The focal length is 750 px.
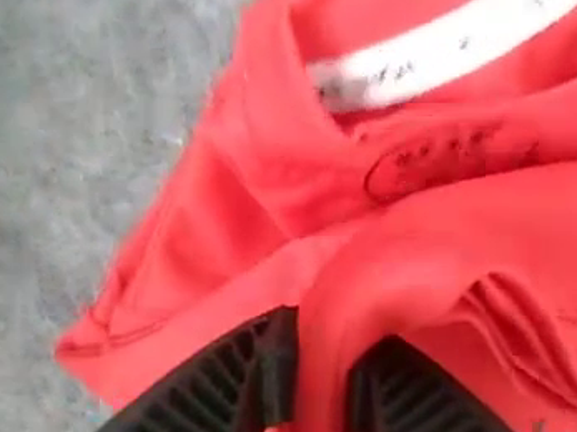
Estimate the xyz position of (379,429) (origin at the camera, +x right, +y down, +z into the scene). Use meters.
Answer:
(0.013, 0.030, 0.103)

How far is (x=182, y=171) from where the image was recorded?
16.6cm

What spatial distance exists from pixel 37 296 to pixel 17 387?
0.079 feet

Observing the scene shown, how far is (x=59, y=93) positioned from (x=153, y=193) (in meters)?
0.03

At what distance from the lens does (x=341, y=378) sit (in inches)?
4.80

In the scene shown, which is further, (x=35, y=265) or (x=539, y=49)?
(x=35, y=265)

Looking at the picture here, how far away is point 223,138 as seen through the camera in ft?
0.53

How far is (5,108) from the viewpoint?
6.64 inches

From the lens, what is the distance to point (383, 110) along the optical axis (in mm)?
158

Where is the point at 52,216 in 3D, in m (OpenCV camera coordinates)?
(-0.052, 0.000, 0.175)

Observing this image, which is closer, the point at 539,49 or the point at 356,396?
the point at 356,396

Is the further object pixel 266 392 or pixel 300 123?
pixel 300 123

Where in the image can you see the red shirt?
[517, 193]

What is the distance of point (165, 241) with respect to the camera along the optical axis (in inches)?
6.39

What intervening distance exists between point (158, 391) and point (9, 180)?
8.4cm

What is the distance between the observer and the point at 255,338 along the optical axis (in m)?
0.12

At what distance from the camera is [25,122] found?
0.17 m

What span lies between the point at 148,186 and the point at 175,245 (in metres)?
0.02
